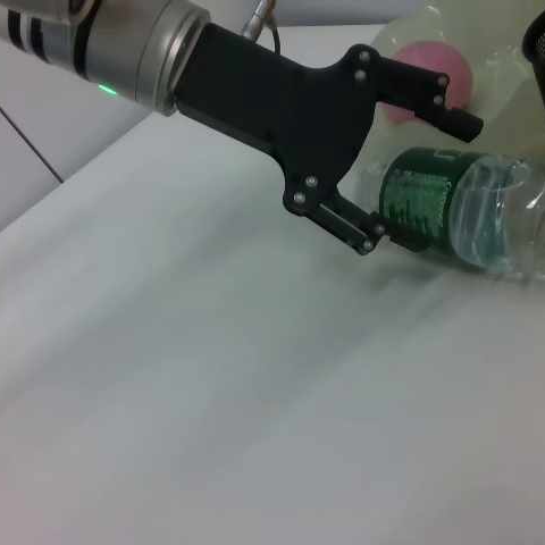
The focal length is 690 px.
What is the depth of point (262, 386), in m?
0.405
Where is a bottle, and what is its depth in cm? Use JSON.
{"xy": [504, 215], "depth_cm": 33.5}
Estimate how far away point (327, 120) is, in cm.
31.9
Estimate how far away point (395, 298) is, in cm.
40.5
